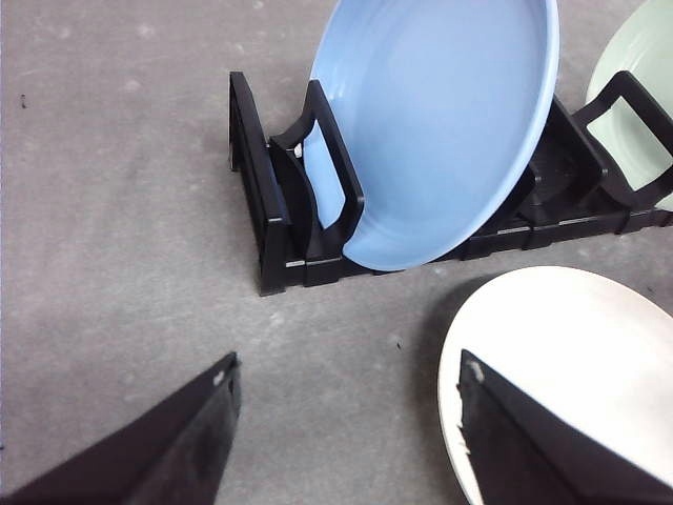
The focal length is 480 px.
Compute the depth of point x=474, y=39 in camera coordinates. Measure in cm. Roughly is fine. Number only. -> 26
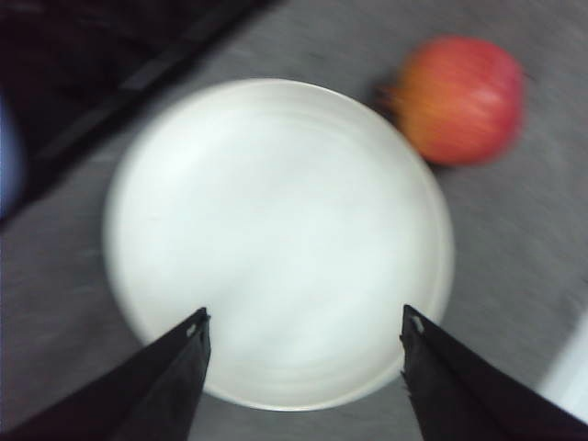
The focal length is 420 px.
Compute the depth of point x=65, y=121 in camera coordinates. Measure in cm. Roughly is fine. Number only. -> 26
